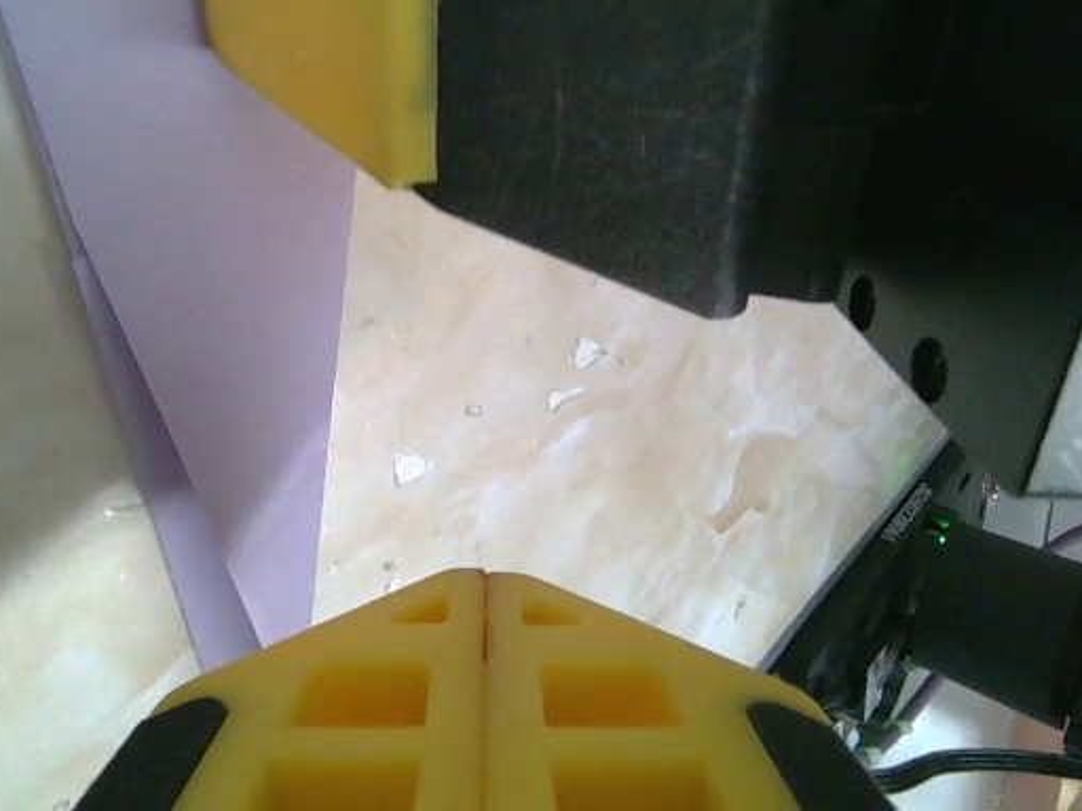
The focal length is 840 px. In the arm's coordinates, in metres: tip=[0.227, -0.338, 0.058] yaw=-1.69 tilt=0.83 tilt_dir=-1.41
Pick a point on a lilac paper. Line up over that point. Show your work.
Lilac paper: at (208, 208)
Spot straight below the gripper: (274, 493)
Error right in the image ≈ -0.007 m
Error up in the image ≈ 0.042 m
Image right, in the arm's axes = (cos(yaw), sin(yaw)) = (cos(-1.69), sin(-1.69)) = (-0.119, -0.993)
Image up, in the arm's axes = (-sin(yaw), cos(yaw)) = (0.993, -0.119)
Move = error right × image right + error up × image up = -0.007 × (-0.119, -0.993) + 0.042 × (0.993, -0.119) = (0.043, 0.002) m
Target = tip + move = (0.227, -0.338) + (0.043, 0.002) = (0.270, -0.336) m
Distance to move = √(0.043² + 0.002²) = 0.043 m
Lined up to begin with (within 0.02 m)? 0.043 ≥ 0.02, so no
